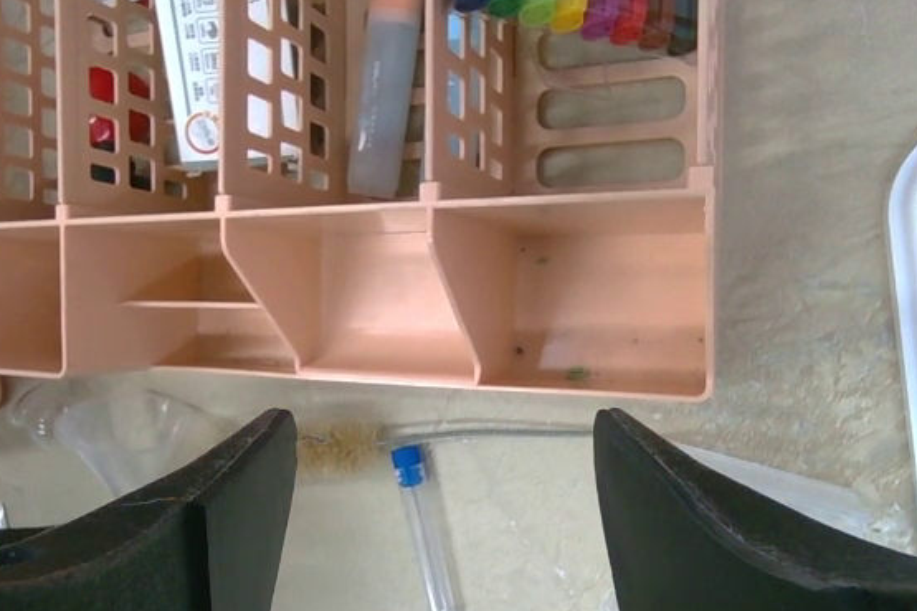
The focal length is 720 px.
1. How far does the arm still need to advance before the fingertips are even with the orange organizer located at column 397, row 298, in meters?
The orange organizer located at column 397, row 298 is 0.122 meters ahead.
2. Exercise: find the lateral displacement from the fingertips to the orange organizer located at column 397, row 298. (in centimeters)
2.1 centimeters left or so.
